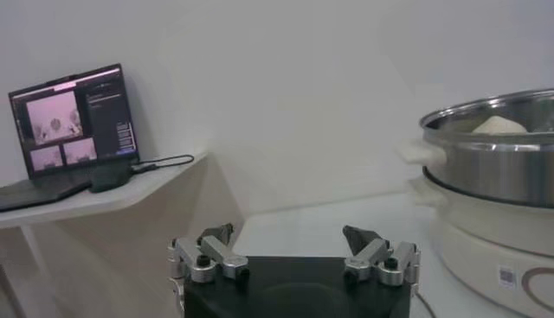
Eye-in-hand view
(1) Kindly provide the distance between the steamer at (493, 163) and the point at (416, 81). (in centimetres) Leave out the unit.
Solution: 42.0
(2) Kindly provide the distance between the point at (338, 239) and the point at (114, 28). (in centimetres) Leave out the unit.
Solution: 74.3
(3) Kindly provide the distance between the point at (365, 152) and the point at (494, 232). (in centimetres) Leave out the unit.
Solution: 40.4
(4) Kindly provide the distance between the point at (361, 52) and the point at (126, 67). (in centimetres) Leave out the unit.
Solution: 59.0
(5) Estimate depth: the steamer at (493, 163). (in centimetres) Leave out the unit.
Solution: 29.4
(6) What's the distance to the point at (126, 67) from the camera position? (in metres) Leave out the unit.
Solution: 0.733
